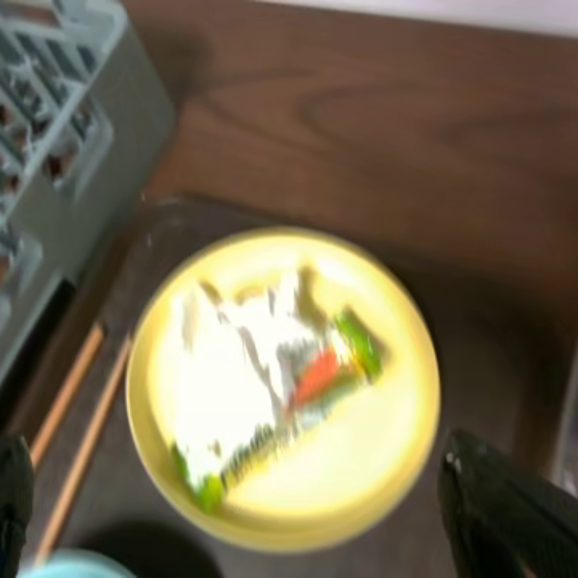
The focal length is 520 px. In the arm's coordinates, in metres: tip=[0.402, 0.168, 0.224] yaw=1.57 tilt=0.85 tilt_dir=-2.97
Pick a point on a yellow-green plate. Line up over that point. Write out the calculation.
Yellow-green plate: pixel (305, 503)
Spot straight below the gripper: (303, 500)
Gap right in the picture ≈ 0.002 m
Gap up in the picture ≈ -0.001 m
Picture right, in the arm's axes = (cos(yaw), sin(yaw)) = (cos(1.57), sin(1.57)) = (0.001, 1.000)
Picture up, in the arm's axes = (-sin(yaw), cos(yaw)) = (-1.000, 0.001)
Move = gap right × picture right + gap up × picture up = 0.002 × (0.001, 1.000) + (-0.001) × (-1.000, 0.001) = (0.001, 0.002) m
Target = tip + move = (0.402, 0.168) + (0.001, 0.002) = (0.403, 0.170) m
Distance to move = √(0.001² + 0.002²) = 0.002 m
Already lined up (within 0.02 m)? 0.002 < 0.02, so yes
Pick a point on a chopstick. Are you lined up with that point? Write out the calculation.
Chopstick: pixel (85, 451)
Spot straight below the gripper: (303, 500)
Gap right in the picture ≈ -0.136 m
Gap up in the picture ≈ 0.029 m
Picture right, in the arm's axes = (cos(yaw), sin(yaw)) = (cos(1.57), sin(1.57)) = (0.001, 1.000)
Picture up, in the arm's axes = (-sin(yaw), cos(yaw)) = (-1.000, 0.001)
Move = gap right × picture right + gap up × picture up = -0.136 × (0.001, 1.000) + 0.029 × (-1.000, 0.001) = (-0.029, -0.136) m
Target = tip + move = (0.402, 0.168) + (-0.029, -0.136) = (0.373, 0.032) m
Distance to move = √((-0.029)² + (-0.136)²) = 0.139 m
Lined up (within 0.02 m)? 0.139 ≥ 0.02, so no
